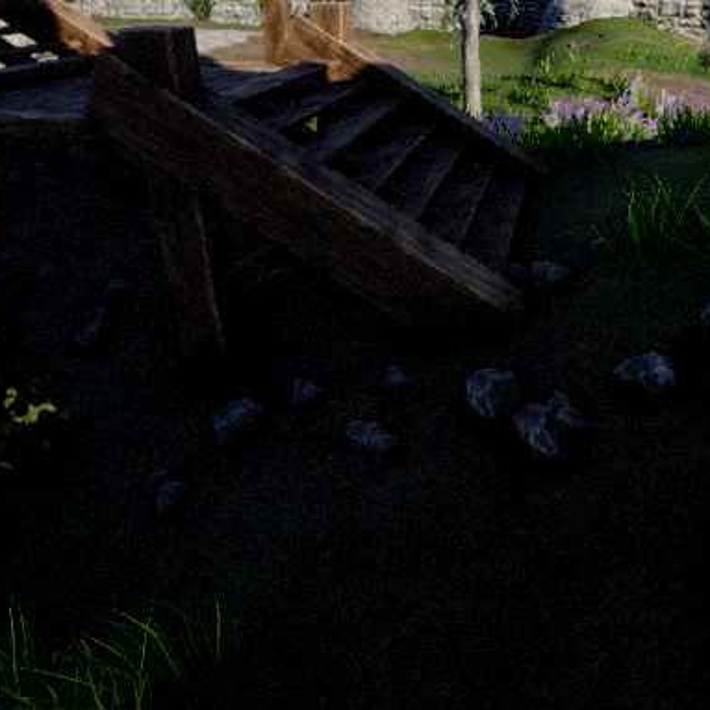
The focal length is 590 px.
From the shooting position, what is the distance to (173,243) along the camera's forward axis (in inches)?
169

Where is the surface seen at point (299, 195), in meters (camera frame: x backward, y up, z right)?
(-3.68, 1.03, -0.35)

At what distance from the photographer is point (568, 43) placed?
19587mm

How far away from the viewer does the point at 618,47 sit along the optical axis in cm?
1610

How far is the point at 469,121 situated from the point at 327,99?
68.8 inches

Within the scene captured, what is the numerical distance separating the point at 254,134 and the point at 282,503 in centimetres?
225

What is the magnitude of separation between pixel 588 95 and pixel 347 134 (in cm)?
942

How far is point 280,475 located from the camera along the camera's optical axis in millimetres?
3545

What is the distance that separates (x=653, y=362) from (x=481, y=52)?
2442 centimetres

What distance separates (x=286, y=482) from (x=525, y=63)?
67.5ft

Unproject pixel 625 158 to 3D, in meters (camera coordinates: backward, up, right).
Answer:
(-5.79, 2.06, 2.82)

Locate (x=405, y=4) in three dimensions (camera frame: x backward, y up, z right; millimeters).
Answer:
(-25811, 16600, 2328)

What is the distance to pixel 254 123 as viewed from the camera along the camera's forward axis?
12.5ft

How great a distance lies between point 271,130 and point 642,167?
368 centimetres

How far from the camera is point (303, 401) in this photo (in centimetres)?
400

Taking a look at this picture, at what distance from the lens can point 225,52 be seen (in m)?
21.2

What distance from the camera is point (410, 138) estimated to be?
5513 millimetres

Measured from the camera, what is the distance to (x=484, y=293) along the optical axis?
3.68m
